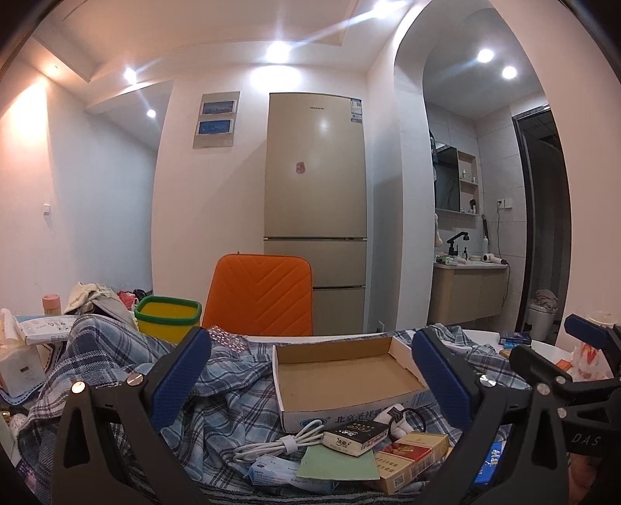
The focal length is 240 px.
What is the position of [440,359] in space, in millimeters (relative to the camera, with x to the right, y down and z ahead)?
(52, 40, 79)

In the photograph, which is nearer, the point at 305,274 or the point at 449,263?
the point at 305,274

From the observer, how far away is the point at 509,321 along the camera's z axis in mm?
1438

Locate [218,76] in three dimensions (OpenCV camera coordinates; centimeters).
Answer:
(-75.0, -151.2, 143.1)

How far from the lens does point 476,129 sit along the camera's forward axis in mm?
1730

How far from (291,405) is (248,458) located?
0.414 ft

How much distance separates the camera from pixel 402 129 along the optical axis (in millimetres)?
1228

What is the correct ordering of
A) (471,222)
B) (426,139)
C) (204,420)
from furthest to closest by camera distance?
(471,222)
(426,139)
(204,420)

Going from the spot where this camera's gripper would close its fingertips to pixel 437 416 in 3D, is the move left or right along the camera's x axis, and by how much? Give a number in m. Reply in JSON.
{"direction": "right", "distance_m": 0.172}

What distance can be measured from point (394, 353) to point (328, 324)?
0.787 meters

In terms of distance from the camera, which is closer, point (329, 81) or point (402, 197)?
point (402, 197)

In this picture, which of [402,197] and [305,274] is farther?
[402,197]

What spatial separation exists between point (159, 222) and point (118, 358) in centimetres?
169.0

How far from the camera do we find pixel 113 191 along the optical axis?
7.014 feet

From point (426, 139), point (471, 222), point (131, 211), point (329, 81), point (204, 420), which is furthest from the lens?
point (131, 211)

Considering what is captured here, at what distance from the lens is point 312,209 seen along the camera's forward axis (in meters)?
1.131

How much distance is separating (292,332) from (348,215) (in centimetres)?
69.1

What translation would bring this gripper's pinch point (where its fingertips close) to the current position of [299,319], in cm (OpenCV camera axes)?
(-2.8, 14.0, 55.1)

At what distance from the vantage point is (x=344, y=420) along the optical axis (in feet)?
0.782

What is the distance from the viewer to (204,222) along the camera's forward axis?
1549 mm

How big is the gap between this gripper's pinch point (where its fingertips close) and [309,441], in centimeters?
17.4

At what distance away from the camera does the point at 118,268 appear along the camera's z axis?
235.1 cm

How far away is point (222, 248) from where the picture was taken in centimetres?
158.3

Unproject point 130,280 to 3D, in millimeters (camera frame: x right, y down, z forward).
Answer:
(-2435, 281, 2572)

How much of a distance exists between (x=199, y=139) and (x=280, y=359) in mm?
1702

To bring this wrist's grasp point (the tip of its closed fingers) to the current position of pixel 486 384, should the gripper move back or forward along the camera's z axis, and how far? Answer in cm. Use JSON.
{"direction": "back", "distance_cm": 7.3}

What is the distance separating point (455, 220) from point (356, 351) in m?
1.866
